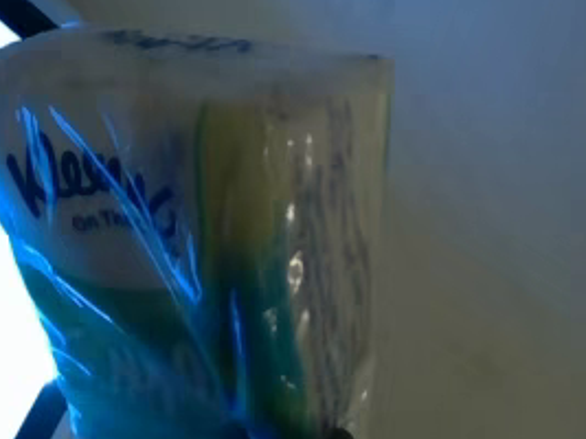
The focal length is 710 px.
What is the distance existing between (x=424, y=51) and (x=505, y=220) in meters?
0.06

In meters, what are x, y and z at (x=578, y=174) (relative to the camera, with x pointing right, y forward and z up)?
(0.075, 0.189, 0.012)

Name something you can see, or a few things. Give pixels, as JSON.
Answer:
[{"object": "Kleenex tissue pack", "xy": [181, 231]}]

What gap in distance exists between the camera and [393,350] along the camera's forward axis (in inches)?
10.13

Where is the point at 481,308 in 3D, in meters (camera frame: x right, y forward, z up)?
(0.061, 0.233, -0.029)

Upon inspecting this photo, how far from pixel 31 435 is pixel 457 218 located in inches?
5.11

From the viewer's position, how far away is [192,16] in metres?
0.18

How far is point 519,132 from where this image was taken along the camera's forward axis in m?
0.18

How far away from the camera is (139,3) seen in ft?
0.60

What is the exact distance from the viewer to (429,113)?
0.612ft

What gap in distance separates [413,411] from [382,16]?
168 mm

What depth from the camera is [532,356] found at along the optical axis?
0.799 feet

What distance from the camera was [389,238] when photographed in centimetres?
22.0

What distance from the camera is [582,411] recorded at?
0.26 meters

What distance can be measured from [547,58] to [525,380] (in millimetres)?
129
